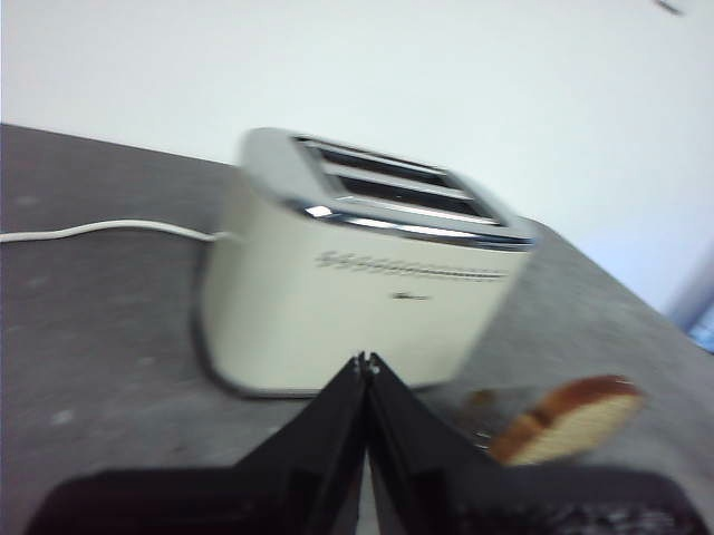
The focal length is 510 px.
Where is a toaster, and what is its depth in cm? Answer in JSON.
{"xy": [350, 250], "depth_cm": 33.3}
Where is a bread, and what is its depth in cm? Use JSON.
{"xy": [584, 411], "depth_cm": 33.7}
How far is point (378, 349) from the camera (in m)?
0.400
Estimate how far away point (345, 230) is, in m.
0.324
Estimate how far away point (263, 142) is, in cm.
38.2
